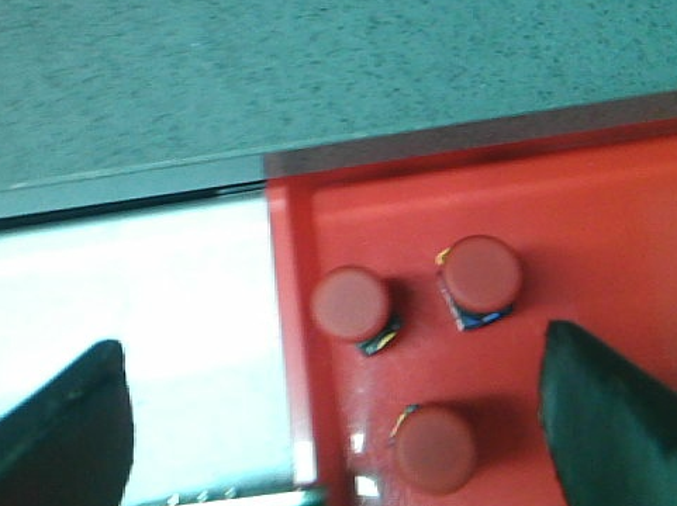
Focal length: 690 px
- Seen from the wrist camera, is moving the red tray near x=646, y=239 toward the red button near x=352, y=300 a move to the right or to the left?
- Left
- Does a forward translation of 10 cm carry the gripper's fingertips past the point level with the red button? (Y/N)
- N
